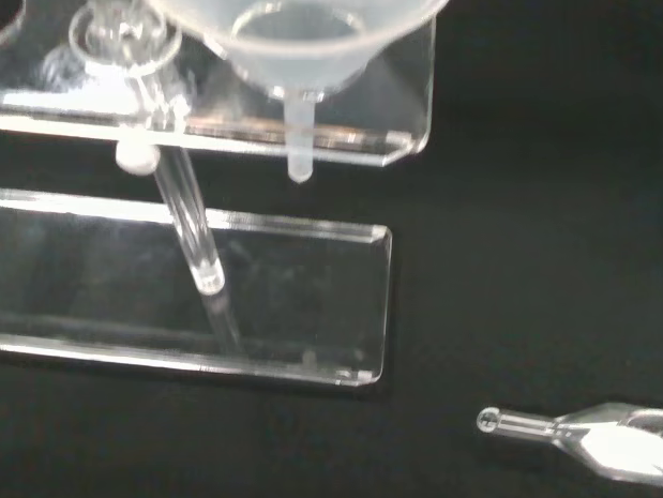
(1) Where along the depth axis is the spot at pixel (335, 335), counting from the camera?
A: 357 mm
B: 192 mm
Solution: A
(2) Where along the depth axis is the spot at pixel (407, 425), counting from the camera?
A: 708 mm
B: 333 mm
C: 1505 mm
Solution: B
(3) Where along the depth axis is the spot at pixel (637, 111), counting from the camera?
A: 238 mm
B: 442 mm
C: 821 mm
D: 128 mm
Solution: B
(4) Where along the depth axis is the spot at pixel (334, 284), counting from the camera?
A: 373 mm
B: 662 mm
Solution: A
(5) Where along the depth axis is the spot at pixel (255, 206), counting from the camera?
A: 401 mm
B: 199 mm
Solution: A
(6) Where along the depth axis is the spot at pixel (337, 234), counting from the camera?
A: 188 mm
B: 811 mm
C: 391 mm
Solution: C
